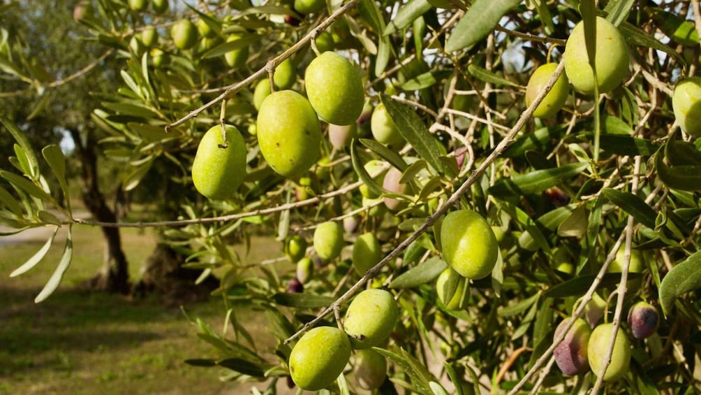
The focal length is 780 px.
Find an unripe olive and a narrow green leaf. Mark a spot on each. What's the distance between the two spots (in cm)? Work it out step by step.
Unripe olive: at (288, 133), depth ≈ 23.1 cm
Narrow green leaf: at (535, 180), depth ≈ 30.1 cm
Offset in the image plane ≈ 9.1 cm
Depth offset = 30.1 - 23.1 = 7.0 cm
Straight-line distance = √(offset in the image plane² + depth offset²) = √(9.1² + 7.0²) = 11.5 cm
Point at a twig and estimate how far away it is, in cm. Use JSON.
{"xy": [440, 209], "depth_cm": 23.5}
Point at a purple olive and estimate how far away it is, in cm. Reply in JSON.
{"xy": [572, 347], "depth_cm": 30.1}
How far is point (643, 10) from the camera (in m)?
0.324
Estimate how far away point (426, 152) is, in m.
0.281
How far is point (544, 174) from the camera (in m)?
0.300
